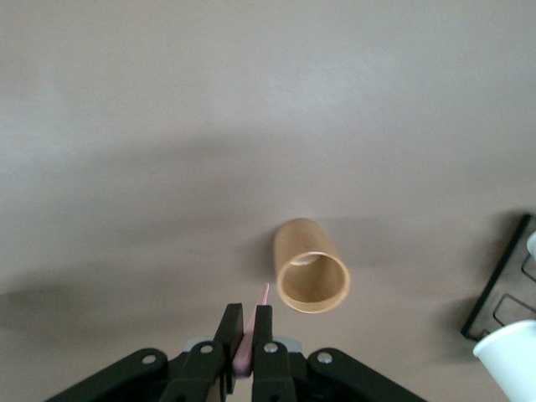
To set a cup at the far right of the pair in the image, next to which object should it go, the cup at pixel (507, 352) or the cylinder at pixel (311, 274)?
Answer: the cup
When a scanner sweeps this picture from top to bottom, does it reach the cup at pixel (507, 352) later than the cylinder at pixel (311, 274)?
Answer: yes
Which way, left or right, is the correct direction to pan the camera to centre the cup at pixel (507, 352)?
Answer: right
